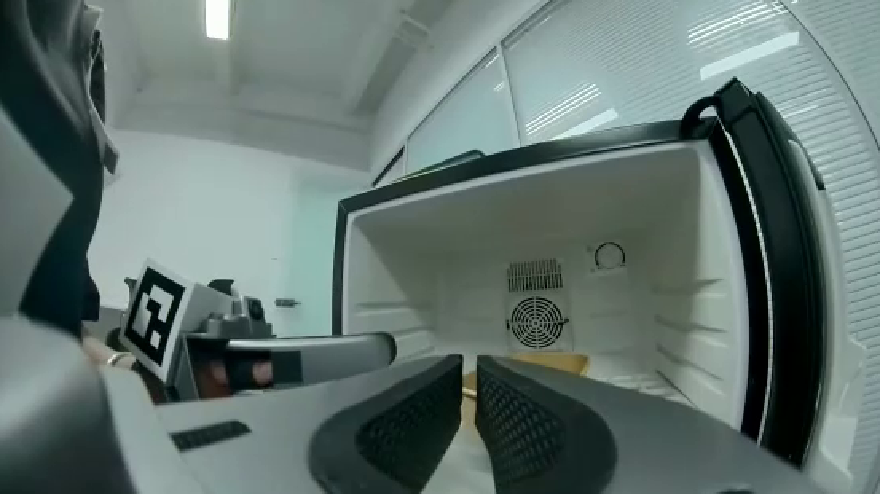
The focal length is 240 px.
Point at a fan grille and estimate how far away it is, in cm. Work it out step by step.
Pixel: (538, 322)
Edges: (512, 311), (559, 334)
Apparent size = √((559 - 512)² + (334 - 311)²) = 52 px
True size ≈ 8.2 cm
Depth = focal length · true size / apparent size = 240 · 8.2 / 52 = 37.8 cm
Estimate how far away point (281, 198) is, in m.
2.003
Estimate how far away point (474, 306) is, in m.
0.411
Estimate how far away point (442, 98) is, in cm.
150.7
